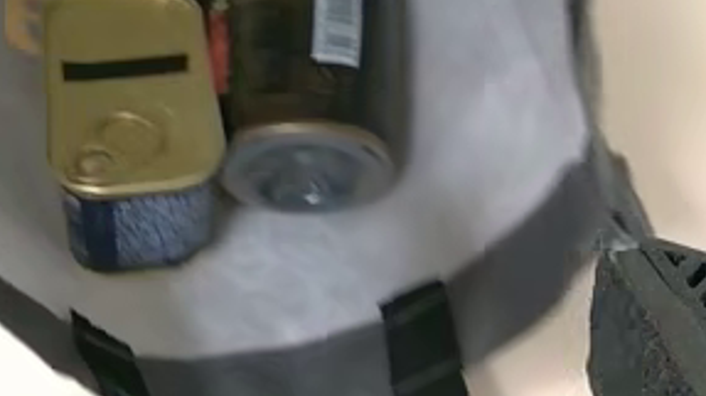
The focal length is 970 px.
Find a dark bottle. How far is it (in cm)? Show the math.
Pixel: (313, 13)
Endpoints: (229, 5), (391, 2)
Size in the image = √((391 − 229)² + (5 − 2)²) = 162 px
Actual size ≈ 5.5 cm
Distance from the camera = focal length × actual size ÷ size in the image = 970 × 5.5 ÷ 162 = 32.9 cm
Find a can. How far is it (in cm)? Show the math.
Pixel: (134, 102)
Endpoints: (47, 130), (219, 125)
Size in the image = √((219 − 47)² + (130 − 125)²) = 172 px
Actual size ≈ 5.6 cm
Distance from the camera = focal length × actual size ÷ size in the image = 970 × 5.6 ÷ 172 = 31.6 cm
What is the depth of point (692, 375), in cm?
8.8
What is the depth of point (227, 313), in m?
0.337
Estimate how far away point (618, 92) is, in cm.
37.2
